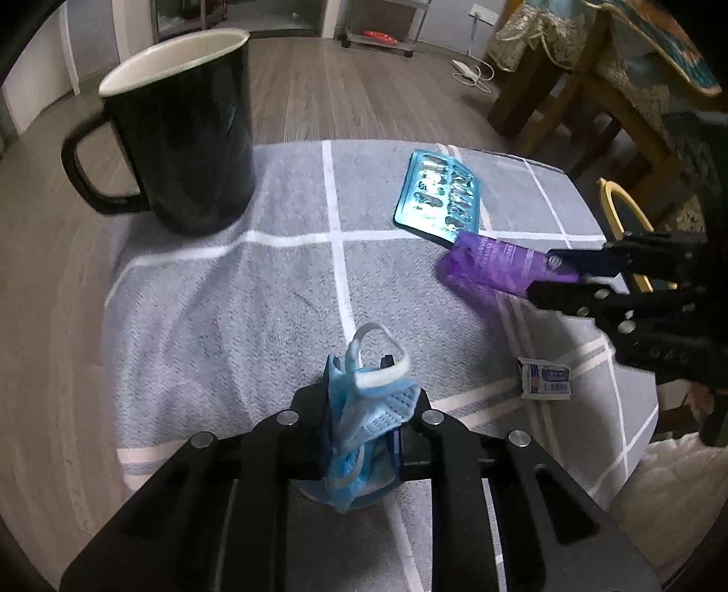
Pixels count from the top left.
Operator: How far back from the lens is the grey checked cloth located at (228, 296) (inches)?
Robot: 5.9 inches
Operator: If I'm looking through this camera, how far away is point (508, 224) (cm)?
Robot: 22.7 centimeters
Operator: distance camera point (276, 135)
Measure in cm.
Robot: 54.2 centimeters
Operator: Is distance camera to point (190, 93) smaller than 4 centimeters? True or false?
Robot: false
